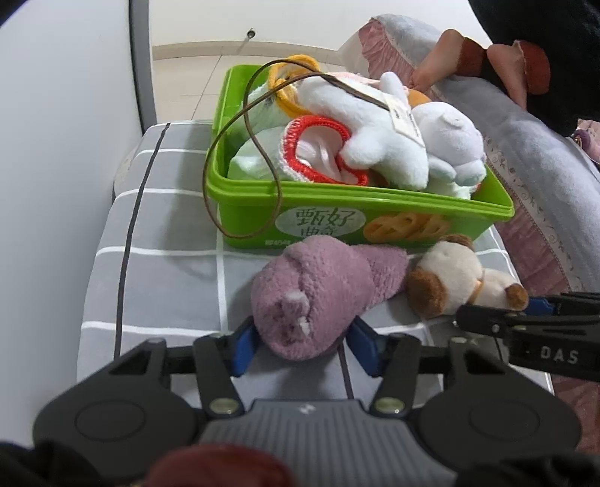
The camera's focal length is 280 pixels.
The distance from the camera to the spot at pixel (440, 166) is 17.1 cm.
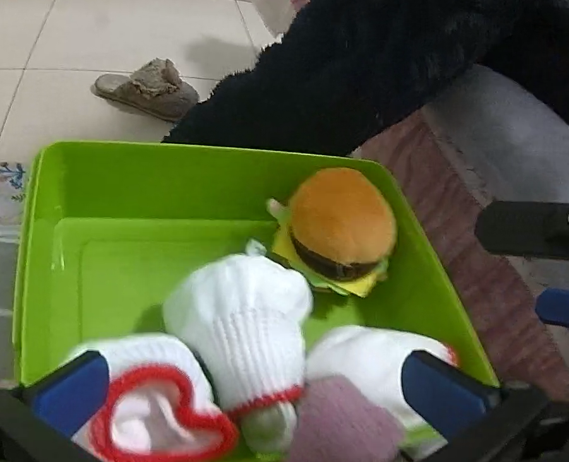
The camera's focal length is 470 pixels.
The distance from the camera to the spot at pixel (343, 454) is 16.7 cm.
